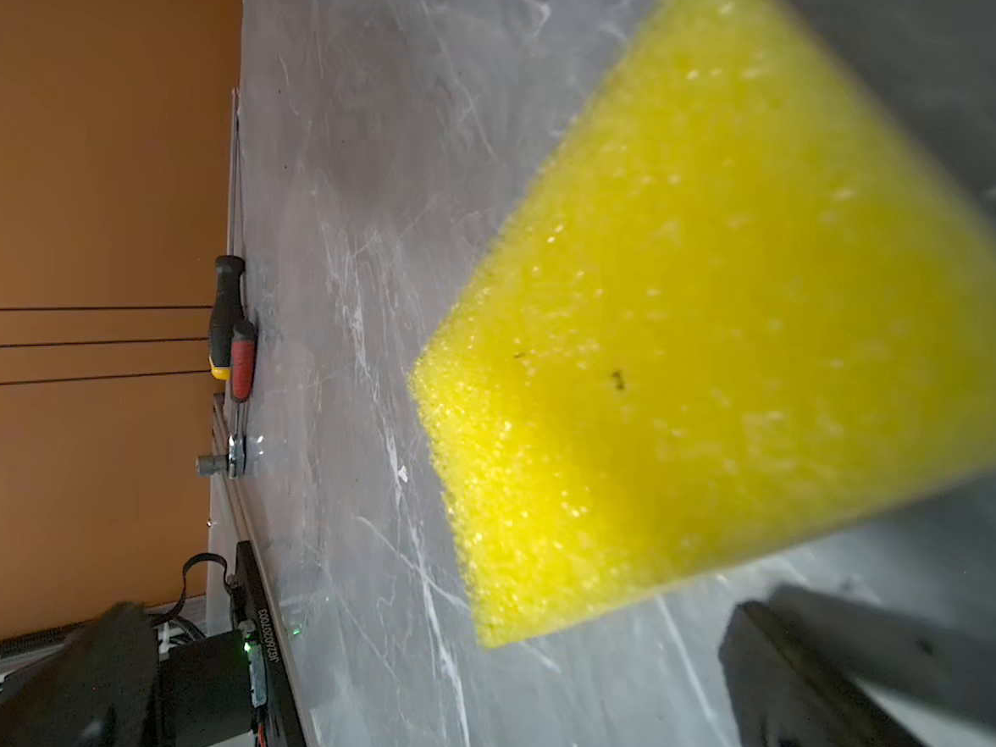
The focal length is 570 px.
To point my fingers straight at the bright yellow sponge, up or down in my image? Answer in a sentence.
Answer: Judging by the wrist camera, the tool tip reaches alignment with the bright yellow sponge by moving up.
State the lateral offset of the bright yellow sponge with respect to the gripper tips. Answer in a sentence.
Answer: I need to move sideways to line up with the bright yellow sponge, and the move is 41 millimetres right.
